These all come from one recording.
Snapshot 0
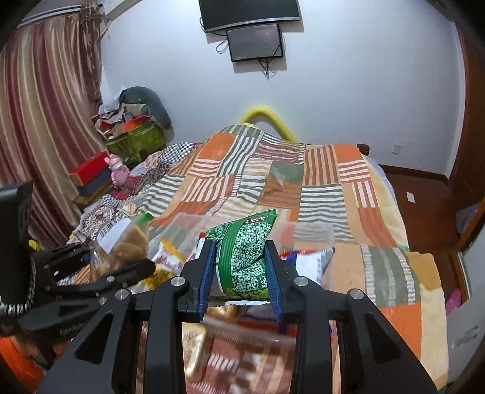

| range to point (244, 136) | 780 millimeters |
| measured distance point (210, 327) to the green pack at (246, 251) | 142 millimeters |
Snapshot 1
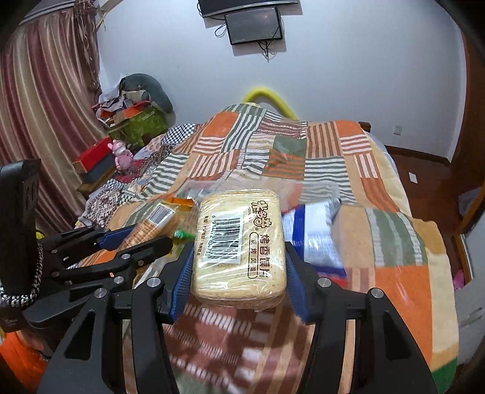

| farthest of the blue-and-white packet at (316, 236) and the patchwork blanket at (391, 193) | the patchwork blanket |
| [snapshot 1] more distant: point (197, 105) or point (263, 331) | point (197, 105) |
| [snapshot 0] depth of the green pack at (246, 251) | 110 millimeters |
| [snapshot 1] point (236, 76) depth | 1280 millimeters |
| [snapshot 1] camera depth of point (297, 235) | 155 millimeters |
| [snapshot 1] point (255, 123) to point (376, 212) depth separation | 473 millimeters |
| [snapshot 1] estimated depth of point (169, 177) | 610 millimeters |
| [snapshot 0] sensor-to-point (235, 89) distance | 1320 millimeters |
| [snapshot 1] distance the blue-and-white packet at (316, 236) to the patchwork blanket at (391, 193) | 379 millimeters |
